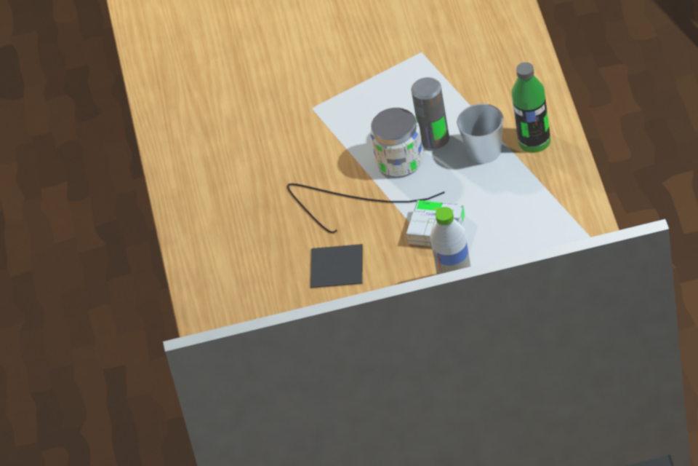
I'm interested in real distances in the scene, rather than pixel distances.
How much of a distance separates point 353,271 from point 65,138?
1.35 m

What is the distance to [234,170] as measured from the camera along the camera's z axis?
551.8cm

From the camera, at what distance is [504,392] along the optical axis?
4953 mm

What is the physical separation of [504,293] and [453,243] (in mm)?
385

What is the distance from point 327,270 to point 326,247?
5.2cm

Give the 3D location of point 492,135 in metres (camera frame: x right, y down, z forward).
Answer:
(0.247, -0.168, 5.383)

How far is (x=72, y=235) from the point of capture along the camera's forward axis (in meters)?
6.31

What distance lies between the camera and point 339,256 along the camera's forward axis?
5.34m

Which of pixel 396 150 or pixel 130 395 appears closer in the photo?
pixel 396 150

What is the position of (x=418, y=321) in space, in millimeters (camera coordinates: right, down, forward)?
(106, 135, 4793)

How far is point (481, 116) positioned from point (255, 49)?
1.650 feet

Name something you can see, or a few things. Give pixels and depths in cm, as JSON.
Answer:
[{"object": "tile", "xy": [337, 266], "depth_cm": 532.7}]

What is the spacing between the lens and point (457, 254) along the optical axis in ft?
16.98

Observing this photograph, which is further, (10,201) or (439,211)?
(10,201)

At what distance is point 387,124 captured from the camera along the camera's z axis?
540.6 centimetres

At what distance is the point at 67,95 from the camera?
21.610ft

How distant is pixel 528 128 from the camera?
5.40 metres
